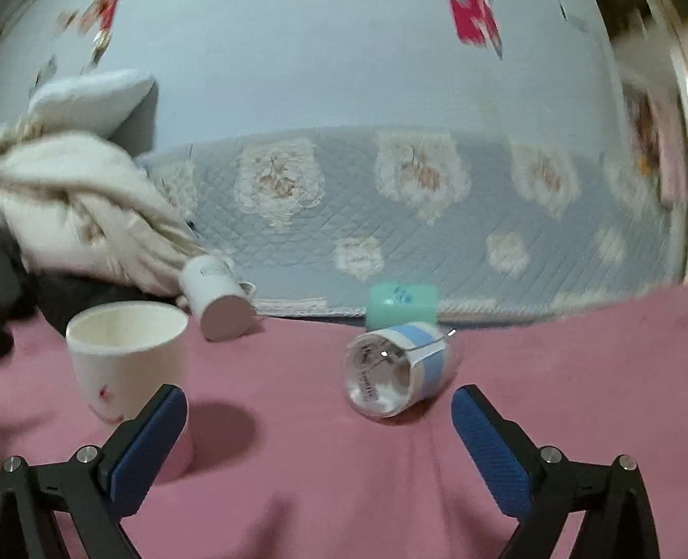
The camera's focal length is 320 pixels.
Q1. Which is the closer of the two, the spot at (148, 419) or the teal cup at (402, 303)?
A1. spot at (148, 419)

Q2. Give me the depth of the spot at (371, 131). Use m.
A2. 0.596

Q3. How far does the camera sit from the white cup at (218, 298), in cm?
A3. 35.4

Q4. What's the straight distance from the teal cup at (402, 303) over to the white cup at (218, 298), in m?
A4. 0.224

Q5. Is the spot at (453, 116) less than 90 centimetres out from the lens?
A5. yes

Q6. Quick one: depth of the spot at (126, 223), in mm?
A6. 402

